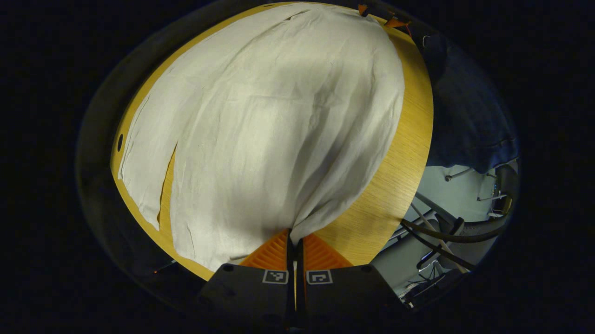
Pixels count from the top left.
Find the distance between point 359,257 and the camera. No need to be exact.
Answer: 12 centimeters
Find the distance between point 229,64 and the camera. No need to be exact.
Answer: 13 centimeters
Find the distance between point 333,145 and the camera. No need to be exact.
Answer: 12 centimeters
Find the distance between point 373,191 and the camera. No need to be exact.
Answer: 12 centimeters
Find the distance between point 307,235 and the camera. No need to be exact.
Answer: 12 centimeters
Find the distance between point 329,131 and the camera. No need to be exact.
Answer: 12 centimeters
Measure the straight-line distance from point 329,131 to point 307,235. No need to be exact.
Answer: 10 centimeters
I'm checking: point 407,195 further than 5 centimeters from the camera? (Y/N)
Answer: Y
